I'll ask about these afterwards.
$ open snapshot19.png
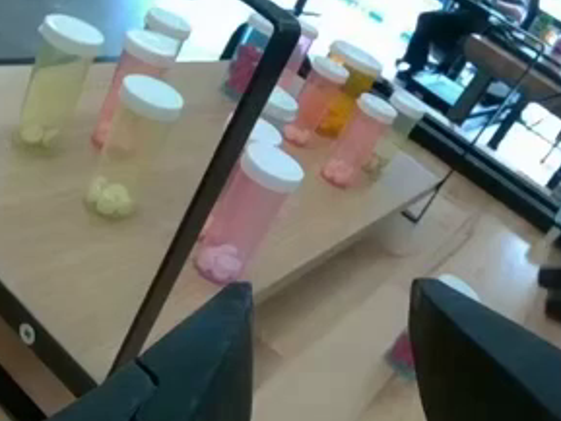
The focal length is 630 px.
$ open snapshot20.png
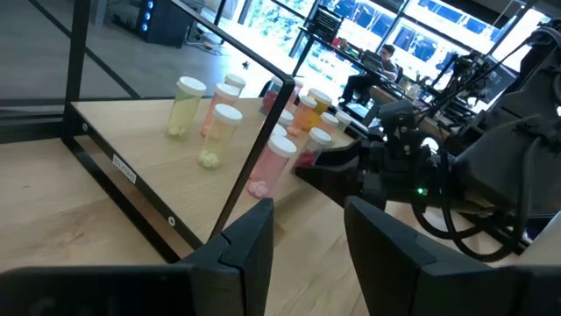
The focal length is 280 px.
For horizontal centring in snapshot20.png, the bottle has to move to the right.
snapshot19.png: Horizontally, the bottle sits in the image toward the left.
